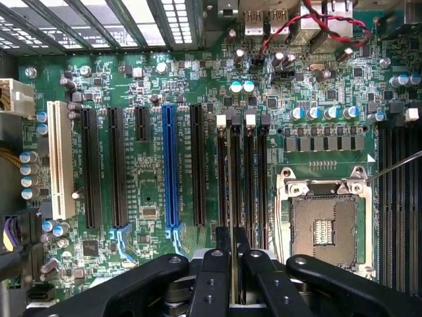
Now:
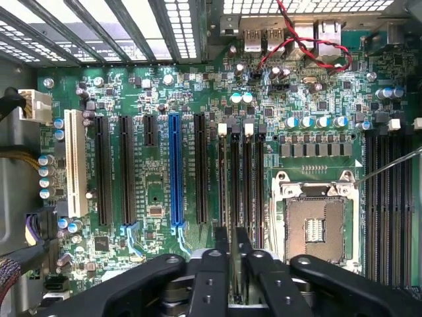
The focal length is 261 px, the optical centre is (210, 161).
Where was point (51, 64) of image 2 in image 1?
[33, 51]
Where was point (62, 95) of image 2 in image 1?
[46, 86]
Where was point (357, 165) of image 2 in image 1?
[369, 160]
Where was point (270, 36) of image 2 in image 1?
[273, 18]
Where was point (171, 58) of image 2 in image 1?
[164, 44]
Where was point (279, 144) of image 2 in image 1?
[283, 137]
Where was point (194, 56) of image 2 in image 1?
[190, 40]
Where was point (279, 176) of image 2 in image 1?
[284, 172]
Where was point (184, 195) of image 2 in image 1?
[180, 195]
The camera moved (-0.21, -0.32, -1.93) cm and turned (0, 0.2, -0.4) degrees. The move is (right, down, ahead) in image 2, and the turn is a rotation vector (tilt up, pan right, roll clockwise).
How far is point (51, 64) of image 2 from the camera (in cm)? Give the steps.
Same point in image 1: (33, 51)
Lens distortion: small
Corrected for the turn = (33, 51) rotated by (0, -0.2, 0.4) degrees = (32, 49)
Shift in x = 32 - 51 = -19 px
Pixels from centre = 32 - 210 = -178 px
Depth = (focal length * move right - pixels from centre * move ahead) / shift = (261 * (-0.21) - (-178) * (-1.93)) / (-19) = (-54.81 - 343.54) / (-19) = -398.35 / (-19) = 21.0 cm
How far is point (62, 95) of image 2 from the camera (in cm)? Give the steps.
Same point in image 1: (46, 86)
Lens distortion: small
Corrected for the turn = (46, 86) rotated by (0, -0.2, 0.4) degrees = (45, 85)
Shift in x = 45 - 62 = -17 px
Pixels from centre = 45 - 210 = -165 px
Depth = (focal length * move right - pixels from centre * move ahead) / shift = (261 * (-0.21) - (-165) * (-1.93)) / (-17) = (-54.81 - 318.45) / (-17) = -373.26 / (-17) = 22.0 cm
